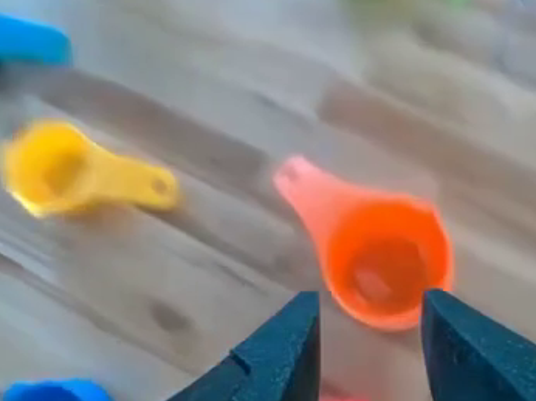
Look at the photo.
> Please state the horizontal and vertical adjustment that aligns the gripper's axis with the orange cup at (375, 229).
Right 2.3 centimetres, down 7.8 centimetres
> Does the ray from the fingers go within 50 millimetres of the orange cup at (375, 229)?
No
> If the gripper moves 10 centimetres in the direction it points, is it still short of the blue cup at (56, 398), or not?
Yes
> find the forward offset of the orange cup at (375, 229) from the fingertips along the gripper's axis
Approximately 24.8 centimetres
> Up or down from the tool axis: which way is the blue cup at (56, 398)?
Down
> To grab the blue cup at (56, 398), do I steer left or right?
Left
